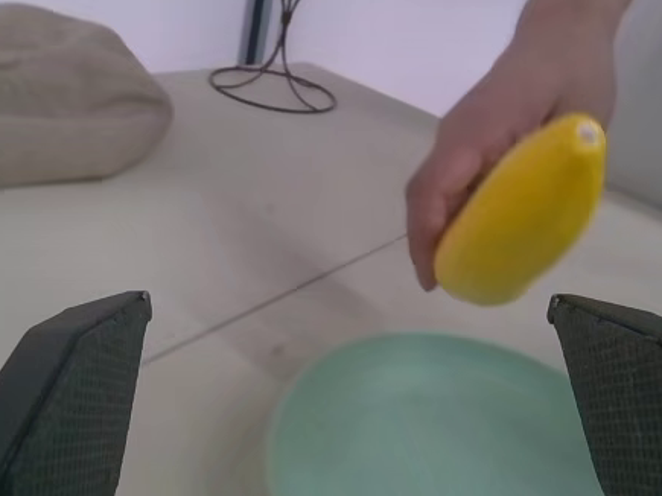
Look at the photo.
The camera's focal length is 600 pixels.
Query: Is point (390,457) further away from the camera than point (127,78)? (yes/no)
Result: no
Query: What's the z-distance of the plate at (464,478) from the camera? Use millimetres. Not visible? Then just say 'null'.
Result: approximately 264 millimetres
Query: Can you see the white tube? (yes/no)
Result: no
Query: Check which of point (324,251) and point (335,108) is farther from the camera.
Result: point (335,108)
